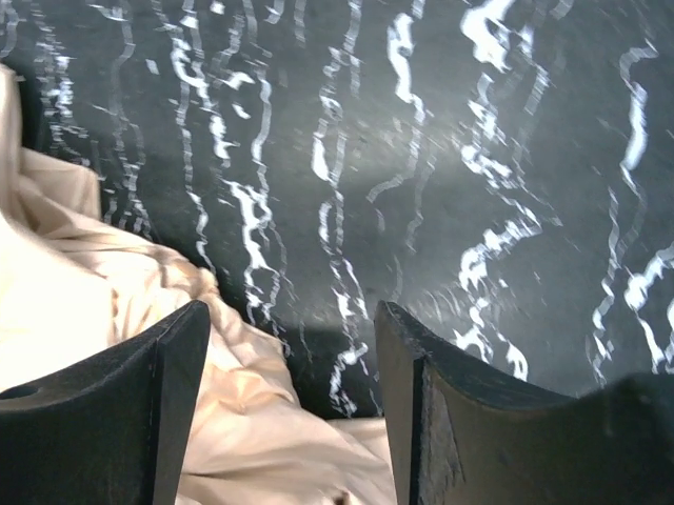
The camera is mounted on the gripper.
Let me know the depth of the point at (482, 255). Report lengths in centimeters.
Approx. 31.2cm.
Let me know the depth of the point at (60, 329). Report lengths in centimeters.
Approx. 25.0cm.
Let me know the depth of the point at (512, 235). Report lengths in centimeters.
Approx. 30.8cm.
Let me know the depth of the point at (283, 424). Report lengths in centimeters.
Approx. 26.8cm.
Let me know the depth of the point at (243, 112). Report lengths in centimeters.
Approx. 30.8cm.
